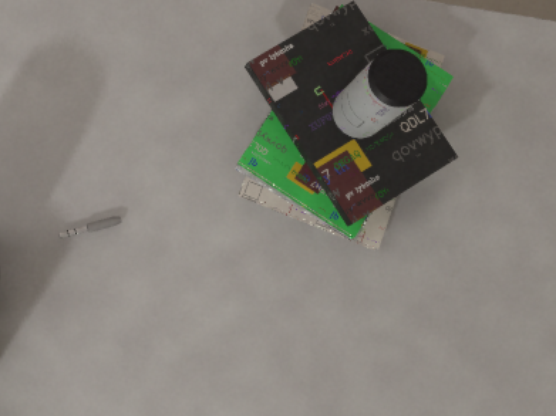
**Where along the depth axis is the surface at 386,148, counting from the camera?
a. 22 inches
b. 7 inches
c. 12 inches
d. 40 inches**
d

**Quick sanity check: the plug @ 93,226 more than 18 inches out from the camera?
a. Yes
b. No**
a

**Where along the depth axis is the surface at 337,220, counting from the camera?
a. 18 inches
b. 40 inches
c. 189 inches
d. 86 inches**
b

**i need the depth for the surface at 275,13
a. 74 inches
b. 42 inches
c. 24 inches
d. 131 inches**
b

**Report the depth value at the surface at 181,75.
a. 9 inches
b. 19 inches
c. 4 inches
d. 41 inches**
d

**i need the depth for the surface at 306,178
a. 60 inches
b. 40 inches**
b

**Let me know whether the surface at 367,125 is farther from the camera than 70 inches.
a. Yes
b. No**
b

